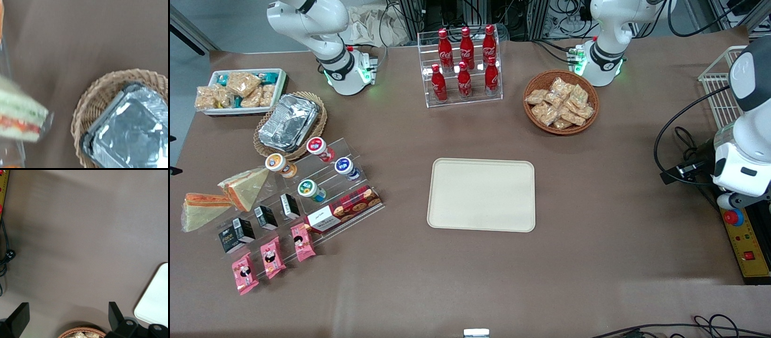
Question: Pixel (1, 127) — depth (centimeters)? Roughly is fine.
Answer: 33

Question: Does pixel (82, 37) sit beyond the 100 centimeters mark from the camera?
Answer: no

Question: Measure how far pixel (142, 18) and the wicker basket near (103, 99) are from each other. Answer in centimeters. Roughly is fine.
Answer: 18

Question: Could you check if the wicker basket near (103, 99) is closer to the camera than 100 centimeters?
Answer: yes

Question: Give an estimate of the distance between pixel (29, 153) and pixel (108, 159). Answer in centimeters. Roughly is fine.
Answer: 15

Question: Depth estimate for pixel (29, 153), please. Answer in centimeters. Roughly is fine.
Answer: 57

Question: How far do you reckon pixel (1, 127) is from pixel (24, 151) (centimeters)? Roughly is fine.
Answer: 25

